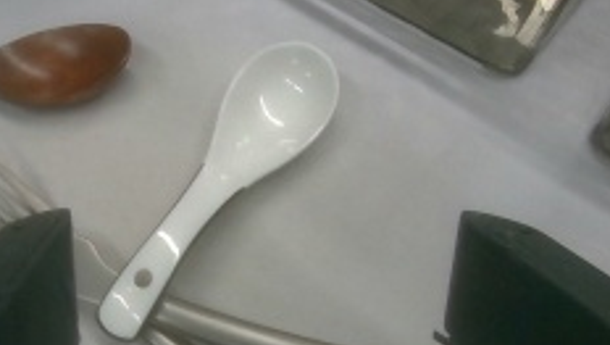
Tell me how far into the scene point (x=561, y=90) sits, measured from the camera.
~260 mm
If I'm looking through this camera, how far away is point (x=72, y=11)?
~263 mm
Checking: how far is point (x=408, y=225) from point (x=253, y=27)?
~115 mm
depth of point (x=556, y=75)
~265 mm
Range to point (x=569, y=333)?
~77 mm
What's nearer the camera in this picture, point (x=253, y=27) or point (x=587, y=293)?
point (x=587, y=293)
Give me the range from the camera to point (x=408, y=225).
~222 mm
